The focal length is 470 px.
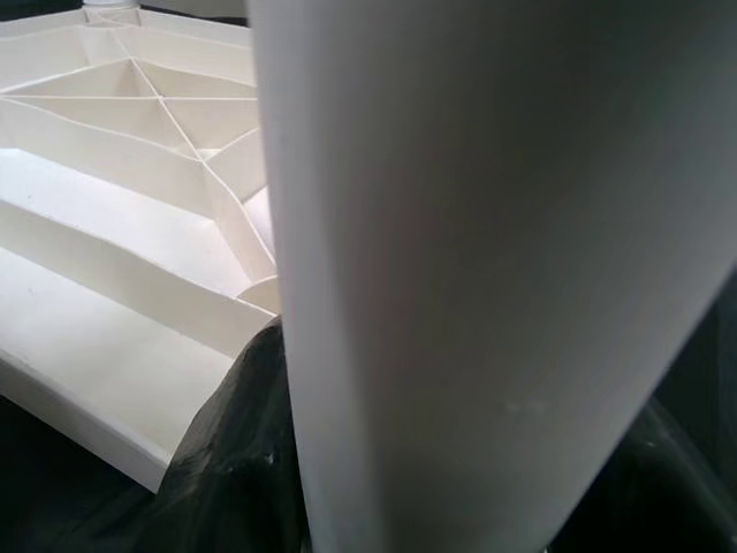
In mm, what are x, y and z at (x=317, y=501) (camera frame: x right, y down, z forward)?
(-7, 31, 63)

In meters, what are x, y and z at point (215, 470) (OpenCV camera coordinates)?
(-0.018, 0.024, 0.055)

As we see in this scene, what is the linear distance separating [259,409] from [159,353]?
0.346 feet

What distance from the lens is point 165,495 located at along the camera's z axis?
0.056 m

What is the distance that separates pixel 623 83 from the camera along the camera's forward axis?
0.043 metres

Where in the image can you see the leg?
(484, 289)

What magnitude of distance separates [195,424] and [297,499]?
0.017 meters

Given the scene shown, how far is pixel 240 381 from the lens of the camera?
0.064 meters

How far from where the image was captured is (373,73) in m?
0.046

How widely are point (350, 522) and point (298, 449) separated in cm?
1.2

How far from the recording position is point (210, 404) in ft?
0.211

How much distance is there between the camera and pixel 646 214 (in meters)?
0.049

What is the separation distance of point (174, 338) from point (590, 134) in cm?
14.7

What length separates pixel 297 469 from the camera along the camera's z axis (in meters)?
0.062

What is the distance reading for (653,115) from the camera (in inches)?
1.73
